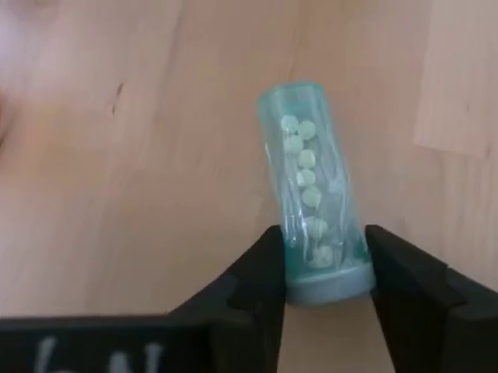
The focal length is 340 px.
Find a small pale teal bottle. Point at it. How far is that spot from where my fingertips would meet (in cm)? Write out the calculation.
Where the fingertips would meet: pixel (332, 243), depth ≈ 10.9 cm
Small pale teal bottle: pixel (328, 260), depth ≈ 8.6 cm
Forward = object depth − fingertip depth = 8.6 − 10.9 = -2.3 cm
Right of the fingertips ≈ -0.3 cm
Down from the fingertips ≈ 0.0 cm
Straight-line distance = √(forward² + right² + down²) = √((-2.3)² + (-0.3)² + 0.0²) = 2.3 cm
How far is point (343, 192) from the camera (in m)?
0.096
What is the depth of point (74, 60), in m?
0.122
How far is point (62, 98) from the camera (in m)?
0.119
